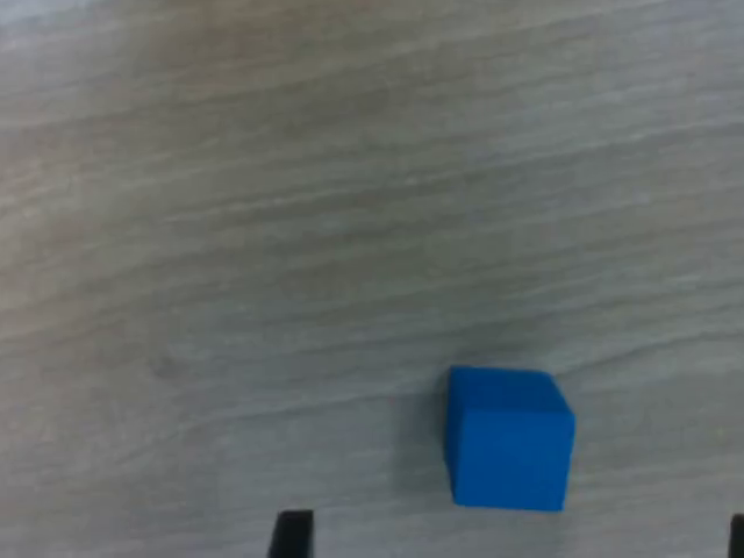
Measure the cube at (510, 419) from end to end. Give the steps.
Physical span ~ 3.4 cm
Edges: (505, 507), (514, 371)
Span in pixels = sqrt((514 - 505)**2 + (507 - 371)**2) = 136 px
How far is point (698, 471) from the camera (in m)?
0.20
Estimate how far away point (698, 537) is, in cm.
20.0
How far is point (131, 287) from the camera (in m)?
0.18
